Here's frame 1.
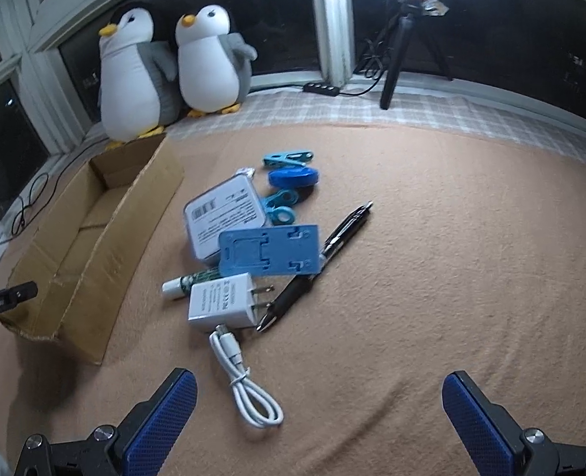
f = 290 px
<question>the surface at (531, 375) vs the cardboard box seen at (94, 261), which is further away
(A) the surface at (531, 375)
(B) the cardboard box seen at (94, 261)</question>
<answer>(B)</answer>
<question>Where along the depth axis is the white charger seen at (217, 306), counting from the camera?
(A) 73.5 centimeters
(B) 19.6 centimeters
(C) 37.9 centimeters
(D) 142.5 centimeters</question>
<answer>(B)</answer>
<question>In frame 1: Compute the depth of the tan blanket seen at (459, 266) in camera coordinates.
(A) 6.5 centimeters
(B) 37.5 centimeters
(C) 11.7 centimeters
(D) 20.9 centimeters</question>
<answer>(D)</answer>
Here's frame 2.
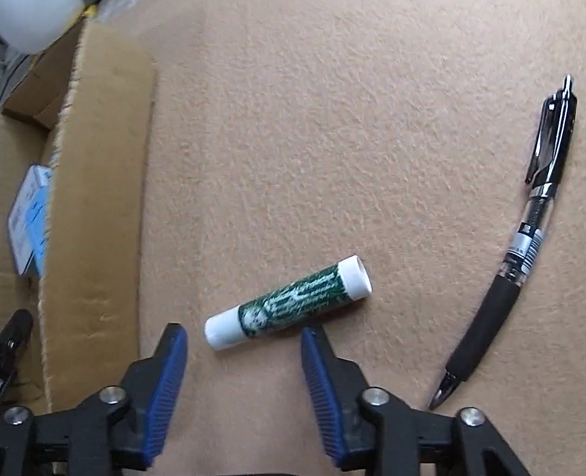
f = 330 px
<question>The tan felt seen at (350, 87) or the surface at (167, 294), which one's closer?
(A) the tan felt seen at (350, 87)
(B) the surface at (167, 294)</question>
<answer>(A)</answer>
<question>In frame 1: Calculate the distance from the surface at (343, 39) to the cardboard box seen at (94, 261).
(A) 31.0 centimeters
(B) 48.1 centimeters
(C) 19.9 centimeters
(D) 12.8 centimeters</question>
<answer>(B)</answer>
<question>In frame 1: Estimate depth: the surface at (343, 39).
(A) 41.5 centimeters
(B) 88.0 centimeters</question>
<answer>(A)</answer>
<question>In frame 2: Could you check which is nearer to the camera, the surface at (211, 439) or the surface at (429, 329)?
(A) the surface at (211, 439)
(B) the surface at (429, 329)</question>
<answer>(B)</answer>
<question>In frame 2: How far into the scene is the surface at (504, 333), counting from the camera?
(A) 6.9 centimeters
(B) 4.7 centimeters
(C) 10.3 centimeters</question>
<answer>(C)</answer>
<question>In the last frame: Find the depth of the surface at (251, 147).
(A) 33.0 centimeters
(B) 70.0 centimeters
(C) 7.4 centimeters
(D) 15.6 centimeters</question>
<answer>(D)</answer>
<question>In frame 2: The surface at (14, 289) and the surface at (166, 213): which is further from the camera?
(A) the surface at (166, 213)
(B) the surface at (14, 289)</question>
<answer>(B)</answer>
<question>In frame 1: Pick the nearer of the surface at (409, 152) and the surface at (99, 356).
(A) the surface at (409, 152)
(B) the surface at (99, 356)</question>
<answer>(B)</answer>
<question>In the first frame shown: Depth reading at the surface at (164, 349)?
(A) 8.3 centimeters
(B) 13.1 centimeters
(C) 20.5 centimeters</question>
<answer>(C)</answer>
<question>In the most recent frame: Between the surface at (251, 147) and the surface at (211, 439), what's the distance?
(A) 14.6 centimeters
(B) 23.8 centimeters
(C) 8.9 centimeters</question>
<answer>(A)</answer>
